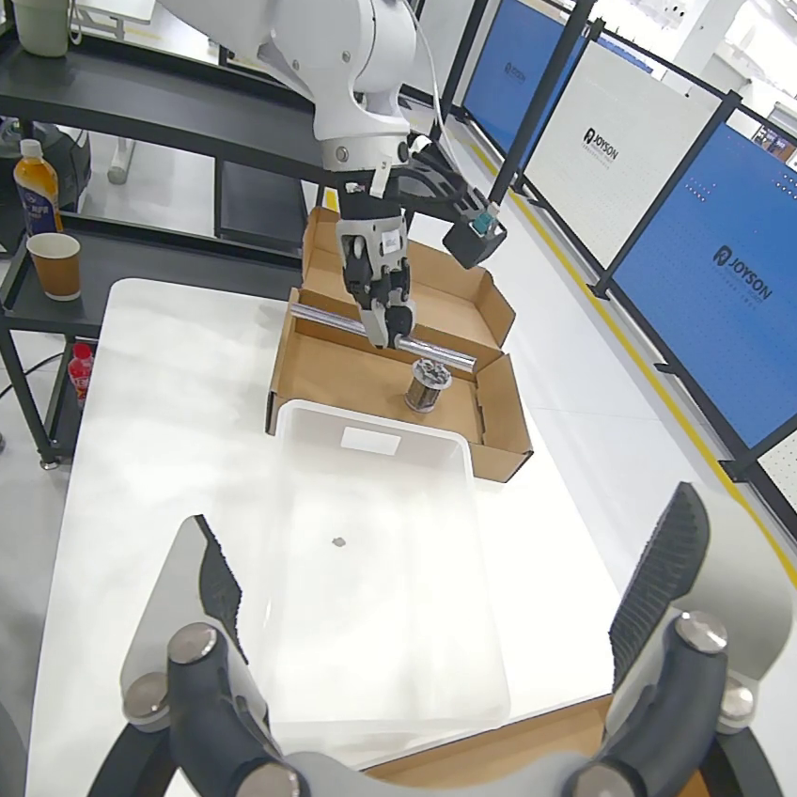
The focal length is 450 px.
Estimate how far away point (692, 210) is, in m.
2.055
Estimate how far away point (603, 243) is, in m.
2.518
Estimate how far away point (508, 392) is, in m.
0.611
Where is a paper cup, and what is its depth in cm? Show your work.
Pixel: (54, 251)
Edge pixels: (53, 233), (53, 299)
Apparent size = 299 − 233 = 66 px
Actual size ≈ 10.3 cm
Depth = focal length × actual size / apparent size = 450 × 10.3 / 66 = 70.2 cm
